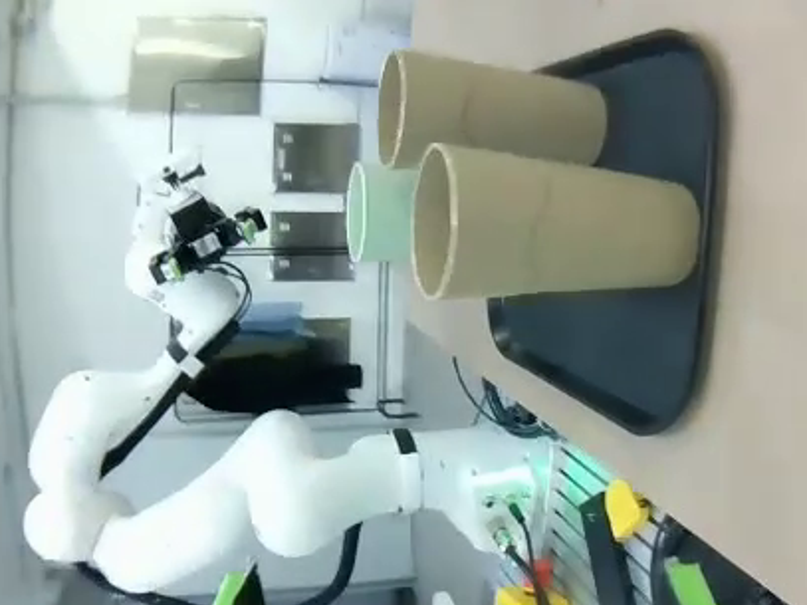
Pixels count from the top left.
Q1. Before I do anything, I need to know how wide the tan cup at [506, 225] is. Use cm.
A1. Approximately 7.0 centimeters.

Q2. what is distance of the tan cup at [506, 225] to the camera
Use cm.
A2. Approximately 36.0 centimeters.

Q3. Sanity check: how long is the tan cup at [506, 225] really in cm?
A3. Approximately 17.1 centimeters.

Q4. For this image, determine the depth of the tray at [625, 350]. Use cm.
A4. Approximately 49.5 centimeters.

